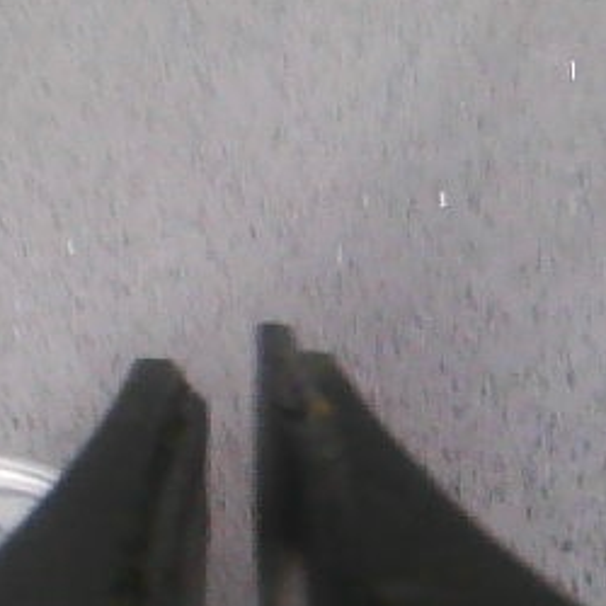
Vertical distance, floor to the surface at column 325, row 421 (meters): 0.281
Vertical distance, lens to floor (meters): 0.382
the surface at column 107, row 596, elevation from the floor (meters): 0.306
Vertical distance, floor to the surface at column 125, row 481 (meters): 0.291
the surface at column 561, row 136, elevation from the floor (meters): 0.000
